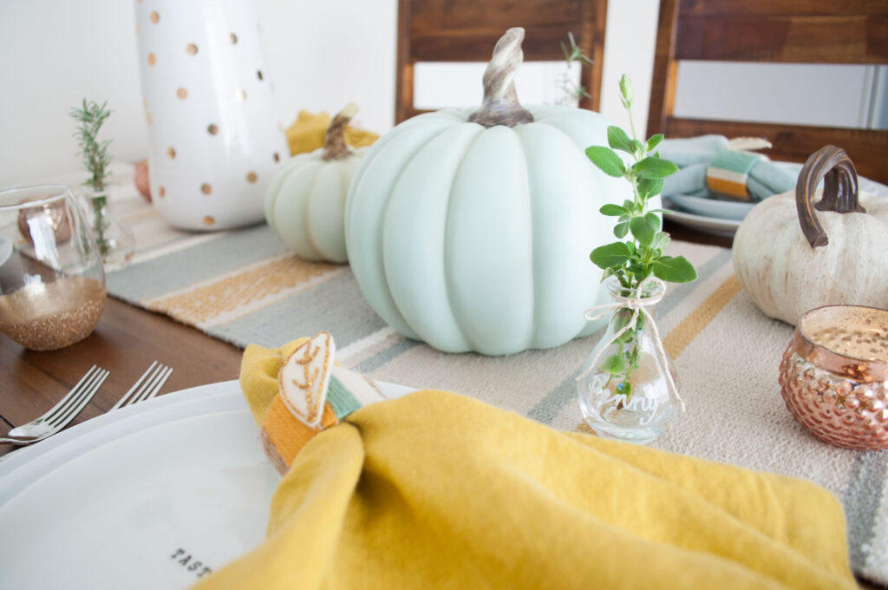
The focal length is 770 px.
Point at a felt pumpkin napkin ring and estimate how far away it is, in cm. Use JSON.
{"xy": [311, 399], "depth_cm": 40.4}
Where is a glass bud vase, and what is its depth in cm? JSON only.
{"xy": [629, 370], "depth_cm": 49.6}
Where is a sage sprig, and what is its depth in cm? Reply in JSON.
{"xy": [639, 232], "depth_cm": 45.0}
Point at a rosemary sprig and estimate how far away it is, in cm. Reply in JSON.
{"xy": [96, 167], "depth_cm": 87.0}
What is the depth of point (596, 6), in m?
1.126
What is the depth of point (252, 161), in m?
0.985
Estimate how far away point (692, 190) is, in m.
0.878
